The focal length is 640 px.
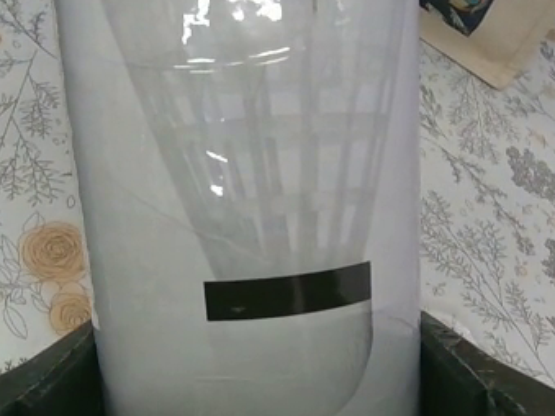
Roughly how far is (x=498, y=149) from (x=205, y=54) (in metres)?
0.514

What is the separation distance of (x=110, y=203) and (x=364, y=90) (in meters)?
0.041

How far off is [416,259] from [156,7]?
59 mm

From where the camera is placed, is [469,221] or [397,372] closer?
[397,372]

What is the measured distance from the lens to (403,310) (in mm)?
106

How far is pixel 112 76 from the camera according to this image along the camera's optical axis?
0.296 ft

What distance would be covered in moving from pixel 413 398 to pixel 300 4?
6.9 cm

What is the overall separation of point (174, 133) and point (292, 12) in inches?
0.90

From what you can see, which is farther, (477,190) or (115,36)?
(477,190)

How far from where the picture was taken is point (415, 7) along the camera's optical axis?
10.3cm

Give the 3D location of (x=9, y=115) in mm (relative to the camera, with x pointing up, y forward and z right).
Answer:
(58, 404, -169)

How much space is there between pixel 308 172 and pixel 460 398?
0.148 feet

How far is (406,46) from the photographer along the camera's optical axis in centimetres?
10.1

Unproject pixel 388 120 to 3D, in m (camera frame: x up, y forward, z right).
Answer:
(0.013, 0.098, 0.017)

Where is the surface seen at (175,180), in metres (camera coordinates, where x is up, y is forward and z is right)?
(0.004, 0.090, -0.014)

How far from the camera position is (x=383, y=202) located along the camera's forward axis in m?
0.099

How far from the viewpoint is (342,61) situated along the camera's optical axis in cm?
9.1

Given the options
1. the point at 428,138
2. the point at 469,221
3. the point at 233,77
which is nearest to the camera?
the point at 233,77

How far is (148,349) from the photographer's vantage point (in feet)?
0.317

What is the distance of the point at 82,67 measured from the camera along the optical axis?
0.307ft

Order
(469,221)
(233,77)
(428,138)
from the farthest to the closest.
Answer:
(428,138), (469,221), (233,77)

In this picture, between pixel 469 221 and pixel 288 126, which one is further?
pixel 469 221

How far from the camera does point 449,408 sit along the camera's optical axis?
10.9 cm
